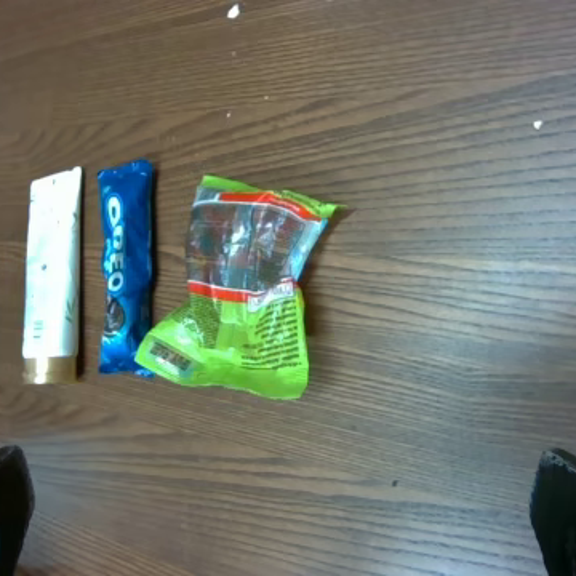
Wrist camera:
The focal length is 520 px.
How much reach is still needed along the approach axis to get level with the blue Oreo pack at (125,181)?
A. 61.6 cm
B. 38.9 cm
B
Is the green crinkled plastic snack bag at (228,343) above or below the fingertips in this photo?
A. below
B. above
B
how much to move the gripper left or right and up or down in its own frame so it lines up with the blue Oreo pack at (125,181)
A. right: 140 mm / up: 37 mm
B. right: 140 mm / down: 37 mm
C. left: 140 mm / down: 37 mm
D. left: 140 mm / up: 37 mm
C
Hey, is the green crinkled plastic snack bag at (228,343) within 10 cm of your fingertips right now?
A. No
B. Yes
A
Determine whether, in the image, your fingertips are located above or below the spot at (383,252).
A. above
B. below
B
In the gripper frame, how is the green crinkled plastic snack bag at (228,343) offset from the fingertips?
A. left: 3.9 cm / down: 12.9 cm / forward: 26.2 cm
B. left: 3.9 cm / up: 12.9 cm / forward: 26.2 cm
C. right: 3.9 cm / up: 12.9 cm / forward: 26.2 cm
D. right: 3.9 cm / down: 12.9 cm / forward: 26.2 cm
A
